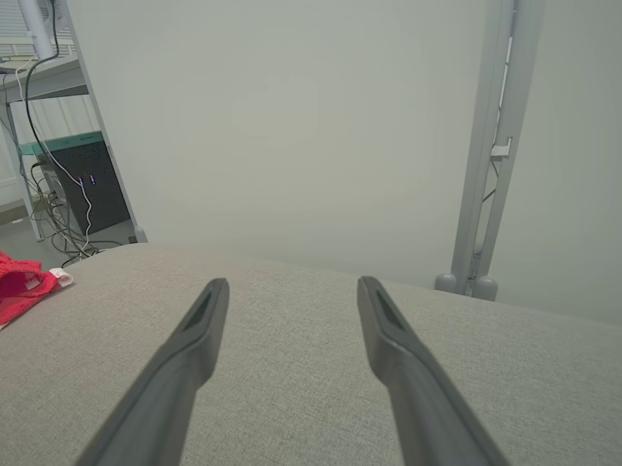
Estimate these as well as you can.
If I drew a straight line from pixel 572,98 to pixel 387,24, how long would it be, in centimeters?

29.9 cm.

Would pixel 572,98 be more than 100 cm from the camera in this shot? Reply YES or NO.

NO.

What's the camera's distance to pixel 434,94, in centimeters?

56.2 cm.

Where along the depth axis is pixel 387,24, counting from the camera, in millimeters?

554 mm.

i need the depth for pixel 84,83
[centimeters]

107.5 cm.

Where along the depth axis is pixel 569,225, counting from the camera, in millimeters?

550 mm.

